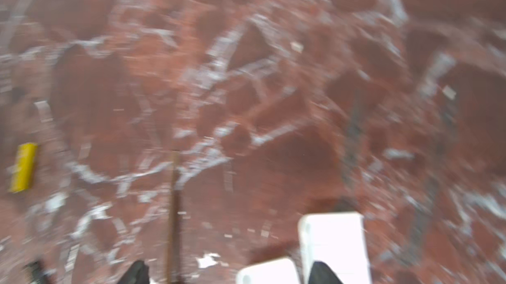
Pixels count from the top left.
- Looking through the wrist camera, on which side of the gripper would you not find the yellow battery at column 25, row 155: right or left?
- right
- Seen from the wrist camera, if a straight sideways move brings the gripper against the yellow battery at column 25, row 155, which side of the yellow battery at column 25, row 155, left or right, gets touched?
- right
